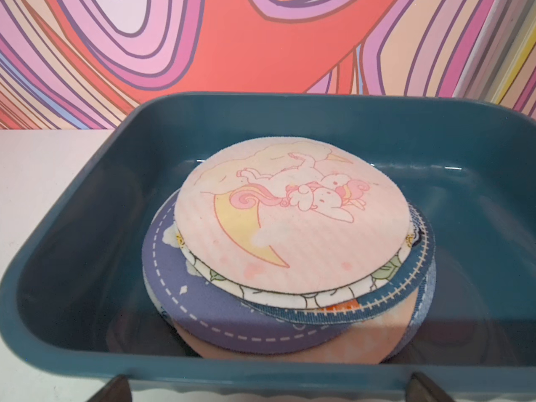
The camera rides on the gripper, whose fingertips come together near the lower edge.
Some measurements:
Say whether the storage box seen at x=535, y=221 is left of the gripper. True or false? False.
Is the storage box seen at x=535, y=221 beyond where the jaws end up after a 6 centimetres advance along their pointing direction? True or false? True.
